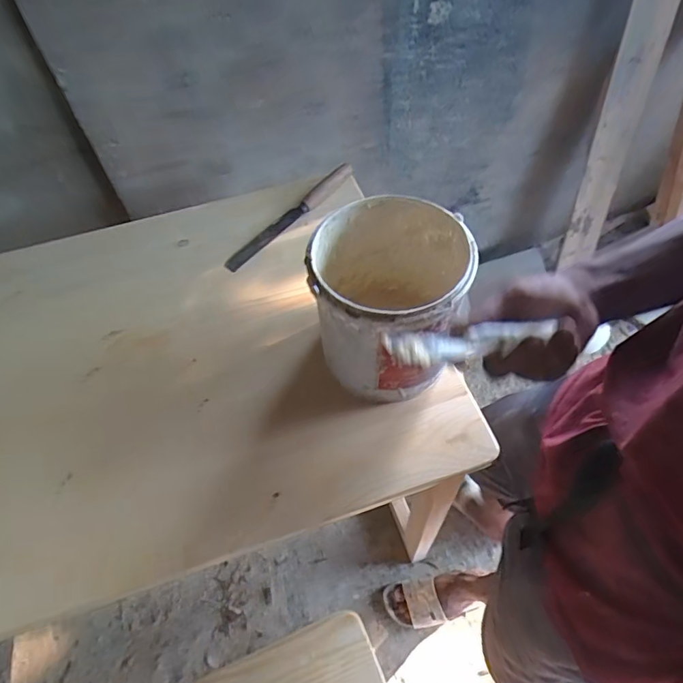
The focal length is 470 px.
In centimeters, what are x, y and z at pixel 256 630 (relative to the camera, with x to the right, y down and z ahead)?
(-21.2, 72.2, 118.1)

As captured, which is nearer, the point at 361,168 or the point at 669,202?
the point at 361,168

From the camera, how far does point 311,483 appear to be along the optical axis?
562 mm

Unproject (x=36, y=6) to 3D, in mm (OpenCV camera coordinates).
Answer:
(-428, -470, 663)

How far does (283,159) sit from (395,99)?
30.5 cm

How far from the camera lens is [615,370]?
38.9 centimetres

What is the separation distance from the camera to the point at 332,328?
54.3 cm

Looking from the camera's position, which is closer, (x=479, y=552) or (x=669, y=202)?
(x=479, y=552)

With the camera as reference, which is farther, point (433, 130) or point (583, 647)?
point (433, 130)

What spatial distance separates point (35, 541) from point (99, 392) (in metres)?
0.19

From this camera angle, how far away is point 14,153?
35.77 inches

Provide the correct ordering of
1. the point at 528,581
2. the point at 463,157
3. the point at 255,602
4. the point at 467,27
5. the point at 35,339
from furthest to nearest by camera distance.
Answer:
the point at 463,157 > the point at 255,602 > the point at 467,27 > the point at 35,339 > the point at 528,581

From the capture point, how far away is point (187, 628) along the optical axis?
3.922ft

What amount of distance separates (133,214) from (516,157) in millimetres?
1113

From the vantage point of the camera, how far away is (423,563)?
1229 millimetres

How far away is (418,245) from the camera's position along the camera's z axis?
61.5cm

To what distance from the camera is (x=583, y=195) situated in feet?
4.81

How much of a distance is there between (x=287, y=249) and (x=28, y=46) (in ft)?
1.64

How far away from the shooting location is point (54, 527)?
1.819ft

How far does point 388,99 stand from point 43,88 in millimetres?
704

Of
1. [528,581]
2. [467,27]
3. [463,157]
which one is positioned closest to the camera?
[528,581]

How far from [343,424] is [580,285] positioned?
1.063 feet

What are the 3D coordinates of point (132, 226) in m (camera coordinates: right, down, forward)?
(-0.368, -0.203, 0.832)
